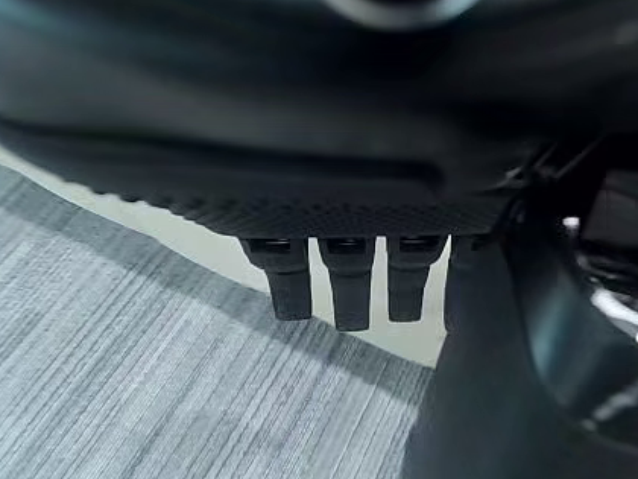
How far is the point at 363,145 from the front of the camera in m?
0.064

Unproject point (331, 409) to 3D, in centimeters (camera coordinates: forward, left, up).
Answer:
(60.1, -1.7, -22.7)

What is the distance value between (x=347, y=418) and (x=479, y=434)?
0.561 metres

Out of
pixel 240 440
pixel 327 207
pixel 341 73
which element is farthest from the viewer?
pixel 240 440

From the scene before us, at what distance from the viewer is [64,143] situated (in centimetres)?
7.1

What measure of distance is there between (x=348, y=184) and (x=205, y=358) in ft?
2.008

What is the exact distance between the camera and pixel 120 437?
0.593 metres

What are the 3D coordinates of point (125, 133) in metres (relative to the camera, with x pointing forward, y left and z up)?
(0.068, 0.026, 0.014)

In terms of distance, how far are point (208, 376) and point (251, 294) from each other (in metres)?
0.126

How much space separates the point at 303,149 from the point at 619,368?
0.052 metres

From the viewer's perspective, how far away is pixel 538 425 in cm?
6.3

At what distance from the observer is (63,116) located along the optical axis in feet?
0.220

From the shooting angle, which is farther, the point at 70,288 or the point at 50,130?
the point at 70,288

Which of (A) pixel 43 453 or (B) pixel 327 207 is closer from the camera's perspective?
(B) pixel 327 207

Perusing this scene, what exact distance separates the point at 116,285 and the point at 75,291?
0.053m

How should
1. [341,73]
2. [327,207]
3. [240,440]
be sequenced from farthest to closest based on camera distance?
[240,440], [327,207], [341,73]

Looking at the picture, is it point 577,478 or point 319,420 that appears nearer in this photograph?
point 577,478

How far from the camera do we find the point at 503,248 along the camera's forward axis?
2.80 inches

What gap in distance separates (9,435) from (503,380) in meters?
0.700

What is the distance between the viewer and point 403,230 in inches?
3.34

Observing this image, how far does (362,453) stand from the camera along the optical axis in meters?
0.575

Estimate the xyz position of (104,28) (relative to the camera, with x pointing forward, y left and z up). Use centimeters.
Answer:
(5.8, 2.4, 2.3)

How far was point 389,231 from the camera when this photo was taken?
0.086m
